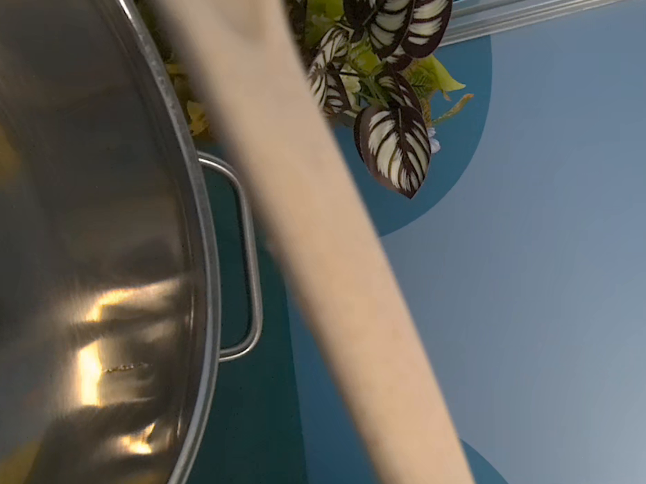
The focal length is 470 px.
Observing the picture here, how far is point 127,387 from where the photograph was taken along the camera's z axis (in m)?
0.25

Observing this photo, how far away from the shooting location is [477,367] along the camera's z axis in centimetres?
57.2

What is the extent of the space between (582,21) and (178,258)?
1.989 ft

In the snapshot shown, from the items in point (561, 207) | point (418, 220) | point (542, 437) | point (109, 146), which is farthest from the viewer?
point (418, 220)

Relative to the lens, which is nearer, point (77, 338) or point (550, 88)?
point (77, 338)

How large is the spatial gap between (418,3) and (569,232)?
369mm

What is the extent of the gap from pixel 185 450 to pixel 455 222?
487 mm

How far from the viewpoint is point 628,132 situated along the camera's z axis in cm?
54.8

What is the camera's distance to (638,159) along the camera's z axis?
0.54m

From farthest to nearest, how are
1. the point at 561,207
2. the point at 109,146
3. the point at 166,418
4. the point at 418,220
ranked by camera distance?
the point at 418,220, the point at 561,207, the point at 109,146, the point at 166,418

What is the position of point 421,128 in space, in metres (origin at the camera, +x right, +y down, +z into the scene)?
(0.074, -0.076, 0.343)

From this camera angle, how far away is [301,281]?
0.07 meters

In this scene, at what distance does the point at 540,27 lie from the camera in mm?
609

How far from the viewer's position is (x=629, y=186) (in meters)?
0.54

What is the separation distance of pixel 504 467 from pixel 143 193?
0.52 m

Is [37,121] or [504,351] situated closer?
[37,121]

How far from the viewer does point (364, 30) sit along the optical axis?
0.36 meters

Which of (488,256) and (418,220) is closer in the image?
(488,256)

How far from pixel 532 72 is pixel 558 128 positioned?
0.264 ft

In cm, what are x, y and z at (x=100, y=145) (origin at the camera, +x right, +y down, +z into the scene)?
(-9.7, -3.9, 25.5)

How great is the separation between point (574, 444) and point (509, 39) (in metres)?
0.51

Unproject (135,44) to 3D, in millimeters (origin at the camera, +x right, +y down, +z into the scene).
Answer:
(-70, -72, 223)

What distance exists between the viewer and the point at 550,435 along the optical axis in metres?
0.53
